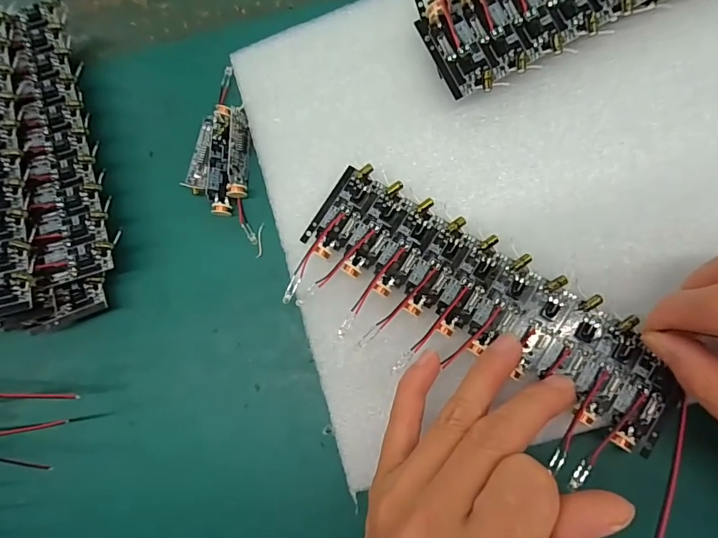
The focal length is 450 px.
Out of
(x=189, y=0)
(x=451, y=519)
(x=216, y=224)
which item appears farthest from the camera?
(x=189, y=0)

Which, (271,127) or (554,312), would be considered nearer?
(554,312)

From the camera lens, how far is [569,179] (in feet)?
0.631

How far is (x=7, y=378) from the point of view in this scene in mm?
238

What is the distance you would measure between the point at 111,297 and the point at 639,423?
245 mm

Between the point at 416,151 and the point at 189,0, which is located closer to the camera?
the point at 416,151

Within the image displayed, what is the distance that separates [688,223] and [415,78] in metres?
0.132

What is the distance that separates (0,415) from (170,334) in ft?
0.353

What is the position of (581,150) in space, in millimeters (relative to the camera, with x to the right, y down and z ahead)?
(96, -51, 193)

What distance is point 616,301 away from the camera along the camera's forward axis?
0.605 ft

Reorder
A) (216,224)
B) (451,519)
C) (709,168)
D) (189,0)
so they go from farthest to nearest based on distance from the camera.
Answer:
(189,0), (216,224), (709,168), (451,519)

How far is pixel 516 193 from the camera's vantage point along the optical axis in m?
0.196

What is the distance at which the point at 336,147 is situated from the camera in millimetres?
215

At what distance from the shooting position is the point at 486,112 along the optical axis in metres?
0.204

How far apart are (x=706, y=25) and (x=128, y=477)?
335 millimetres

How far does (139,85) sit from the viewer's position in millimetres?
248

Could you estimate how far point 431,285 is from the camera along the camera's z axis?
0.634 feet

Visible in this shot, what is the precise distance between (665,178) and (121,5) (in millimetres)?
298

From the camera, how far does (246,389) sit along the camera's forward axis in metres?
0.215

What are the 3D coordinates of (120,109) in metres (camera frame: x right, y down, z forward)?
(-0.129, -0.086, 0.242)

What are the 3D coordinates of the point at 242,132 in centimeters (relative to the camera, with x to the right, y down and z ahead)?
(-5.8, -6.8, 22.4)

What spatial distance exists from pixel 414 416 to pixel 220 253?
125mm

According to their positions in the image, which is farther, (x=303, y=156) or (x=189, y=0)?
(x=189, y=0)
